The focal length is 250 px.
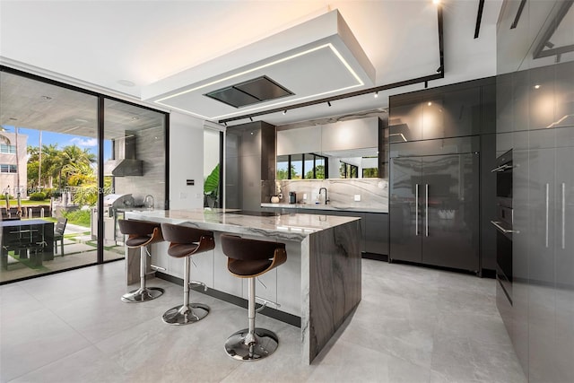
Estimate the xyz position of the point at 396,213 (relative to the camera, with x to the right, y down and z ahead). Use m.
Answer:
(1.82, 0.37, 4.18)

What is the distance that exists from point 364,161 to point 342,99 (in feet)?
4.20

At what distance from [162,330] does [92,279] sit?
6.55ft

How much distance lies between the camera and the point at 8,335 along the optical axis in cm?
213

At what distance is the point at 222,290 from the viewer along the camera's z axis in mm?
2814

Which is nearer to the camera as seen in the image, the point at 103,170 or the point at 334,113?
the point at 103,170

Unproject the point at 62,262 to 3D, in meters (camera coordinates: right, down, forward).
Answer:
(-3.41, 1.08, 3.84)

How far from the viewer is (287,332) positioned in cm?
222

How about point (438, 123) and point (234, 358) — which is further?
point (438, 123)

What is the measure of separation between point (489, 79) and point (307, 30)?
3.13 meters

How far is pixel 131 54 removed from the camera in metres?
3.06

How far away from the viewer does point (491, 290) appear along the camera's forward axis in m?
3.15

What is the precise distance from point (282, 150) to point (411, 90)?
9.16 ft

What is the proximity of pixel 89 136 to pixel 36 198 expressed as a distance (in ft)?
3.77

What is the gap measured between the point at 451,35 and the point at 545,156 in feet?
6.56

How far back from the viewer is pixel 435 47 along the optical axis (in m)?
2.82

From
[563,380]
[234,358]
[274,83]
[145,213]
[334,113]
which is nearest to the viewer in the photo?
[563,380]

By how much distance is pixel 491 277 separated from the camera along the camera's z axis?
357 cm

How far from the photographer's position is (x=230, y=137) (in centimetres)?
618

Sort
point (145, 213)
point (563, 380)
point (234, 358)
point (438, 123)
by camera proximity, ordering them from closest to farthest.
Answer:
point (563, 380)
point (234, 358)
point (145, 213)
point (438, 123)

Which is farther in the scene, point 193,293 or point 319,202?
point 319,202

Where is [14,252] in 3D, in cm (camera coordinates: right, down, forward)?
(-368, 82, 342)

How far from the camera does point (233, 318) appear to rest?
243 cm
